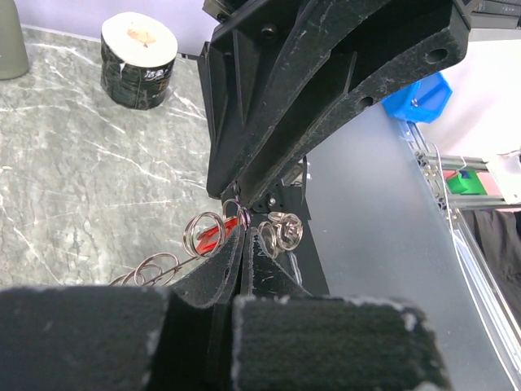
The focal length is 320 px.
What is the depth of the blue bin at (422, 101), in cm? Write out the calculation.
Real size ≈ 16.7 cm
Endpoints: (394, 116), (450, 88)
Apparent size = √((450 − 394)² + (116 − 88)²) = 63 px
Distance = focal length × real size / apparent size = 320 × 16.7 / 63 = 84.8 cm
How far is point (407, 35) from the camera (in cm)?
12.5
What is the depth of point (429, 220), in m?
0.706
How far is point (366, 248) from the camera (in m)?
0.586
